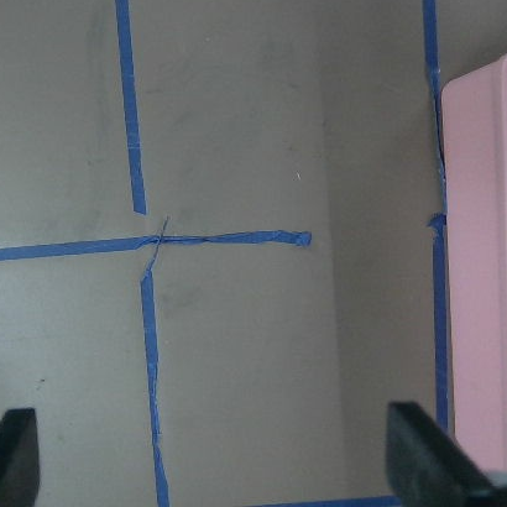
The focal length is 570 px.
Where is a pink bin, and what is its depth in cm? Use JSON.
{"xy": [502, 105], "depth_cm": 35.4}
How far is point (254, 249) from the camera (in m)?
0.464
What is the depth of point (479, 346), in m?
0.416
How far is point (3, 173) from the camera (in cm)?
46.1
